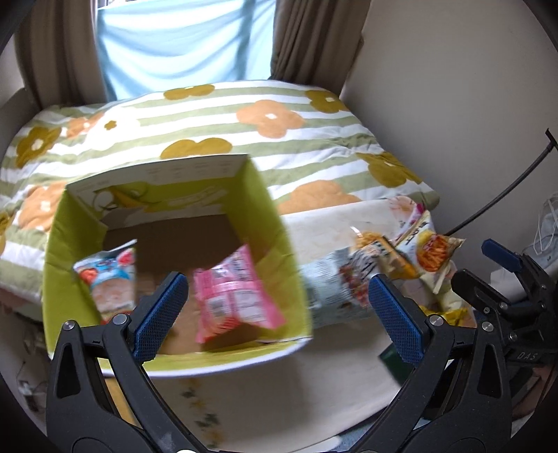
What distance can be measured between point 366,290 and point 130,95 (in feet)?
5.19

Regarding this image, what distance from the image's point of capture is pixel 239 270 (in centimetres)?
25.3

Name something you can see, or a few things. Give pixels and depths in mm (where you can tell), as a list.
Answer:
- black cable (506, 192)
- green cardboard box (274, 222): 249 mm
- blue-and-white packet (108, 282): 192 mm
- pink snack packet (233, 297): 227 mm
- silver packet (332, 285): 254 mm

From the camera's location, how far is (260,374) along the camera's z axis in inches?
9.44

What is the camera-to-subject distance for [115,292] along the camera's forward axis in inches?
7.46

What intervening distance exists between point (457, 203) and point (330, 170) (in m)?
0.60

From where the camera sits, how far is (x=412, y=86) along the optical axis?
2.493 feet

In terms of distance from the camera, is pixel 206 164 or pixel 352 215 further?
pixel 352 215

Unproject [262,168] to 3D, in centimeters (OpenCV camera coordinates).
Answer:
(-5.4, -14.9, 71.2)

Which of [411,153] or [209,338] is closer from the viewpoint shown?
[209,338]

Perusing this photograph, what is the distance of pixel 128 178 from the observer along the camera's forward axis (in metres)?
0.25

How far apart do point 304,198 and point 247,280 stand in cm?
40.0

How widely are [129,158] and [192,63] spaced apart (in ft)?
2.72

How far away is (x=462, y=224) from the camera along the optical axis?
21.31 inches

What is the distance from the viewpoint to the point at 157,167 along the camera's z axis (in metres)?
0.26

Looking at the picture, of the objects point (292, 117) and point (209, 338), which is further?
point (292, 117)

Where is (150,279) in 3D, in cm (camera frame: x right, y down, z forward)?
(-19.7, 10.3, 27.7)

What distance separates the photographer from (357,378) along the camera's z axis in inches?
9.75
